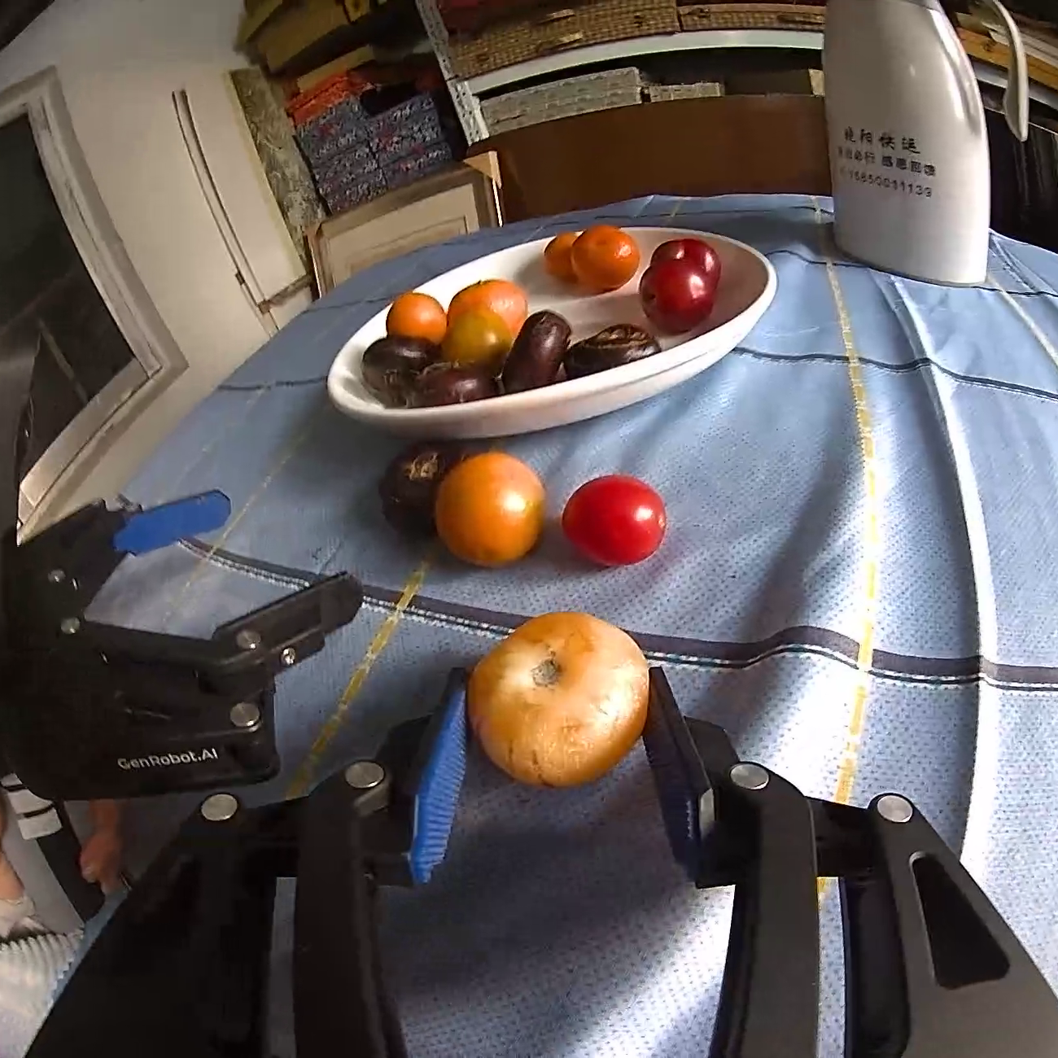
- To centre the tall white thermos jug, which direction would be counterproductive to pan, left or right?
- left
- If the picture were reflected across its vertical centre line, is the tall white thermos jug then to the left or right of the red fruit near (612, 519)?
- left
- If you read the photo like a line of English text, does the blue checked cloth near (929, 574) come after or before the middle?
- after
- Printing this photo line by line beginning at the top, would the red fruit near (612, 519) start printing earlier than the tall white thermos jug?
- no
